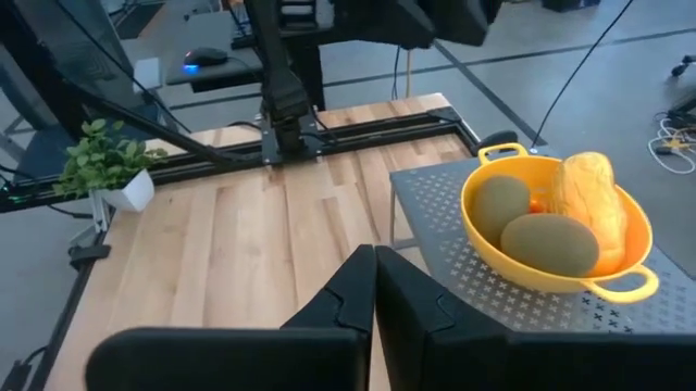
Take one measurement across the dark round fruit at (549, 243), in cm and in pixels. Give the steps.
True span ~ 4.5 cm
Edges: (543, 271), (557, 215)
Span in the image = sqrt((557 - 543)**2 + (271 - 215)**2) = 58 px
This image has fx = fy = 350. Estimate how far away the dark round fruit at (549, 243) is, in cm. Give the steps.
Distance from the camera = focal length * true span / span in the image = 350 * 4.5 / 58 = 27.2 cm
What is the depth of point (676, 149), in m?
1.979
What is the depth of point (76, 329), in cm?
50.9
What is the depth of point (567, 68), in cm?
279.5
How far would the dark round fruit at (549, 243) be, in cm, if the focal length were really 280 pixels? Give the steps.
Distance from the camera = focal length * true span / span in the image = 280 * 4.5 / 58 = 21.7 cm
